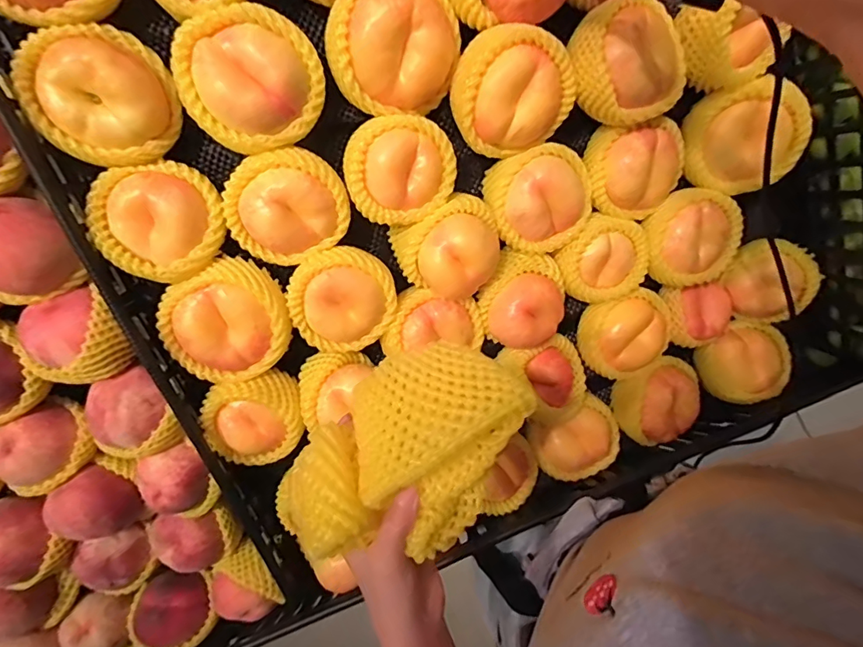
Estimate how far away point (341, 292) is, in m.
0.436
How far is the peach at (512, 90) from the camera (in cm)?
41.6
